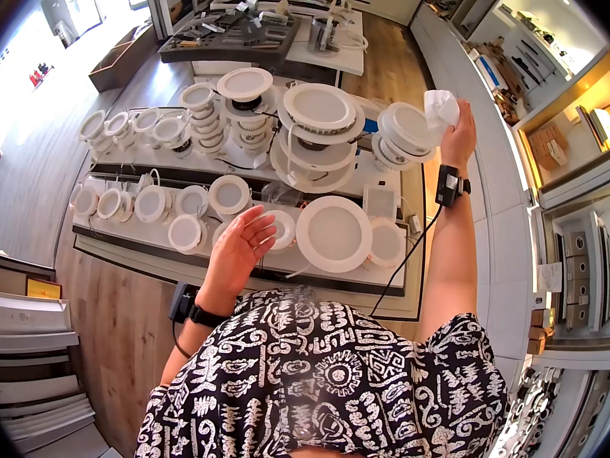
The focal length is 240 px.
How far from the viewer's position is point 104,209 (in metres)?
0.419

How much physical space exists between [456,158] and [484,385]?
36.2 cm

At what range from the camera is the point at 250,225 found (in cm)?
37.6

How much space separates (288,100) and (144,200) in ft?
1.311

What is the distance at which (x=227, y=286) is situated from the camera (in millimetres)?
331

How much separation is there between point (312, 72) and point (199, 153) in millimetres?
490

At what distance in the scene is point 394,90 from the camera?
193.3 cm

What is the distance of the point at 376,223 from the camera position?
56.2cm

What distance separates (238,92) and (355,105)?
23.4 cm

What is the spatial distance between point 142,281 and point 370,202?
1336 mm

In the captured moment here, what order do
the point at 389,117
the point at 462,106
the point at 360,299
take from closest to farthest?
the point at 462,106 < the point at 389,117 < the point at 360,299

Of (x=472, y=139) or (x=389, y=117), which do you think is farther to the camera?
(x=389, y=117)

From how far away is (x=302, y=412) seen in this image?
15.6cm

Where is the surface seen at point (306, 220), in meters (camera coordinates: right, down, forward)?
(0.002, -0.018, 0.500)

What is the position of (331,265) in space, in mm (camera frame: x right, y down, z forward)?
(56, 75, 486)

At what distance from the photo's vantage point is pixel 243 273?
0.362 metres

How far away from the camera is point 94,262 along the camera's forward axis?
106.1 centimetres

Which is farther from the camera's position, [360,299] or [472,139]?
[360,299]

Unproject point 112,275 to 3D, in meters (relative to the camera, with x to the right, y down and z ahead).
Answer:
(-1.231, 0.282, 1.101)

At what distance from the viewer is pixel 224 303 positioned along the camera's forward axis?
0.330 metres

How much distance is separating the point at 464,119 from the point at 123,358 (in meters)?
1.891

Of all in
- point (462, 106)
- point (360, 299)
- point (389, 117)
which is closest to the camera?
point (462, 106)
